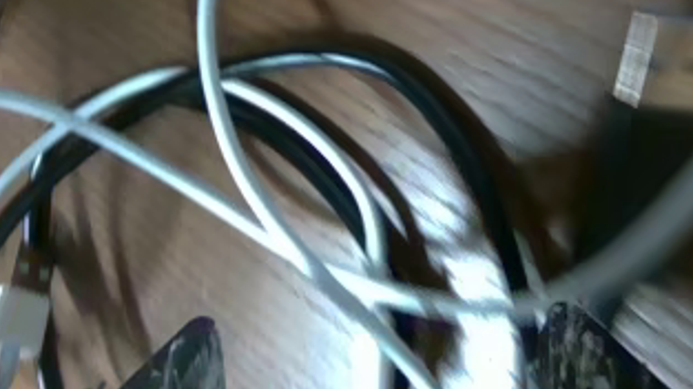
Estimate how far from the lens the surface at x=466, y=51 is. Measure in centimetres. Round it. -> about 12 cm
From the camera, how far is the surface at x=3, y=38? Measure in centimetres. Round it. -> about 18 cm
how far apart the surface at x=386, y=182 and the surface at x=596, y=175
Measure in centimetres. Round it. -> about 4 cm
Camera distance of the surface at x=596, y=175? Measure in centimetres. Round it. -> about 11 cm
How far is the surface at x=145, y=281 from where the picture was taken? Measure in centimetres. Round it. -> about 17 cm
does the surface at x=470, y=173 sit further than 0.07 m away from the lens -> yes
